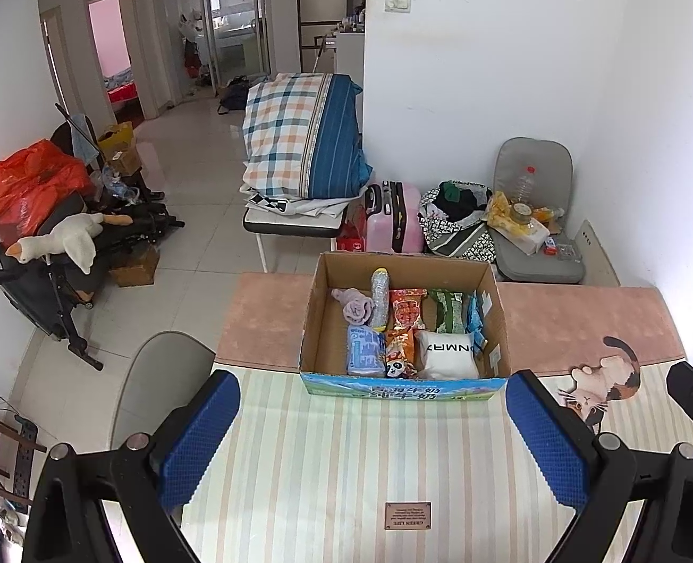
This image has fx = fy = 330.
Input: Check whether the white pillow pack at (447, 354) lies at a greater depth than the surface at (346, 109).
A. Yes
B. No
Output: B
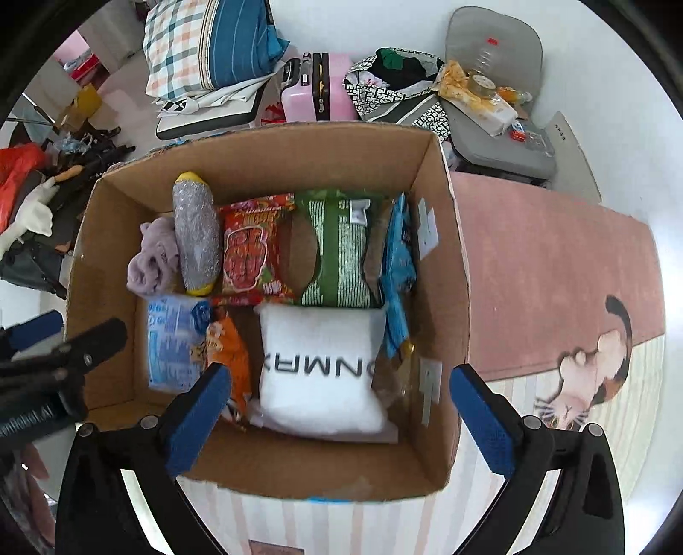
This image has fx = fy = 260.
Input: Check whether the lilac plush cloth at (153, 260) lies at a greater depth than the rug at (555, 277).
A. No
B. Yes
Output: A
